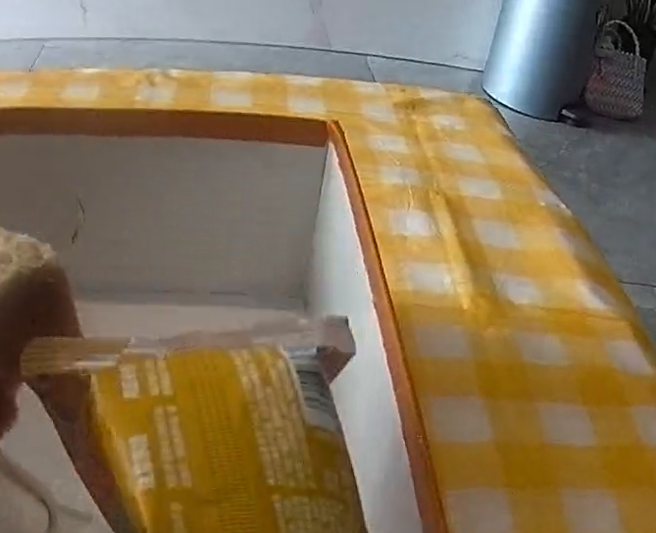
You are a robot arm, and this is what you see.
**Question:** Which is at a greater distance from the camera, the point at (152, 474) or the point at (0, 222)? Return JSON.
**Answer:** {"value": "point at (0, 222)"}

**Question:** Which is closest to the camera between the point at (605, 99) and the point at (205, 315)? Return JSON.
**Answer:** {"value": "point at (205, 315)"}

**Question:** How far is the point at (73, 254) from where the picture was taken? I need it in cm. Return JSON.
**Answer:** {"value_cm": 37.3}

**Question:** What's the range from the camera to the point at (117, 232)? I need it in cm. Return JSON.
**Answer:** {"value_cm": 36.9}

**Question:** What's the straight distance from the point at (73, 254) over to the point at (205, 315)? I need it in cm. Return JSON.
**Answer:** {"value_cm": 7.8}

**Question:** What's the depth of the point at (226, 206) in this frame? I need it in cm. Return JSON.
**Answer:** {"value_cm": 37.0}

